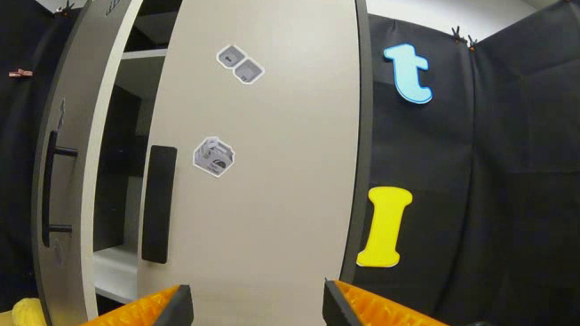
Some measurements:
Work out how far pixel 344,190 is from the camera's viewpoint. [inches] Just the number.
12.6
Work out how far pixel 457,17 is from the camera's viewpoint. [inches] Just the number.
40.4
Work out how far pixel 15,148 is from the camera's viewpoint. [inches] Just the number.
31.0
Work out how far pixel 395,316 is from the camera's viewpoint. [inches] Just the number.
3.9
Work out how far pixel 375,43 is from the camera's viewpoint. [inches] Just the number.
38.0
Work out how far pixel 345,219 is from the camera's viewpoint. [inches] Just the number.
12.5
